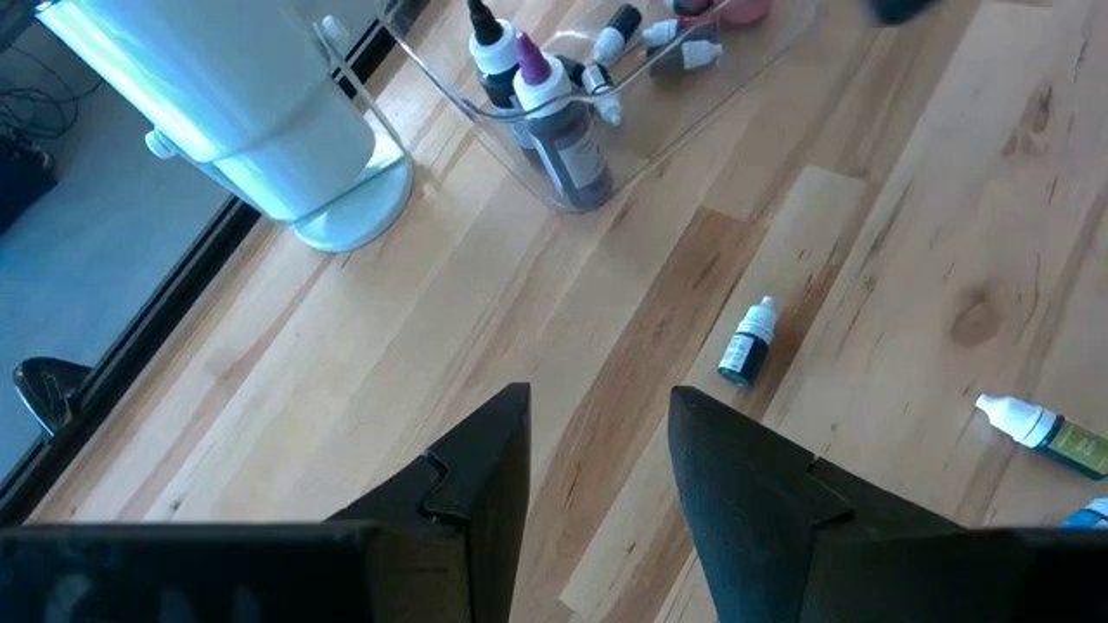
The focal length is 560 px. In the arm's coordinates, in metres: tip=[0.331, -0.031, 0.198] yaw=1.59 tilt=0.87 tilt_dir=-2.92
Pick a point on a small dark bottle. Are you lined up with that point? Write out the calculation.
Small dark bottle: at (748, 348)
Going straight down, the gripper lands at: (672, 535)
Offset right in the picture: about 0.048 m
Offset up in the picture: about 0.085 m
Picture right, in the arm's axes = (cos(yaw), sin(yaw)) = (cos(1.59), sin(1.59)) = (-0.019, 1.000)
Picture up, in the arm's axes = (-sin(yaw), cos(yaw)) = (-1.000, -0.019)
Move = offset right * picture right + offset up * picture up = 0.048 * (-0.019, 1.000) + 0.085 * (-1.000, -0.019) = (-0.086, 0.046) m
New position = tip + move = (0.331, -0.031) + (-0.086, 0.046) = (0.245, 0.015) m
Length of the move = sqrt((-0.086)^2 + 0.046^2) = 0.098 m
Lined up (within 0.02 m)? 0.098 >= 0.02, so no
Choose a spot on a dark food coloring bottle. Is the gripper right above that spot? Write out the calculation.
Dark food coloring bottle: at (1036, 426)
Going straight down, the gripper lands at: (672, 535)
Offset right in the picture: about 0.160 m
Offset up in the picture: about 0.036 m
Picture right, in the arm's axes = (cos(yaw), sin(yaw)) = (cos(1.59), sin(1.59)) = (-0.019, 1.000)
Picture up, in the arm's axes = (-sin(yaw), cos(yaw)) = (-1.000, -0.019)
Move = offset right * picture right + offset up * picture up = 0.160 * (-0.019, 1.000) + 0.036 * (-1.000, -0.019) = (-0.039, 0.159) m
New position = tip + move = (0.331, -0.031) + (-0.039, 0.159) = (0.292, 0.128) m
Length of the move = sqrt((-0.039)^2 + 0.159^2) = 0.164 m
Lined up (within 0.02 m)? 0.164 >= 0.02, so no
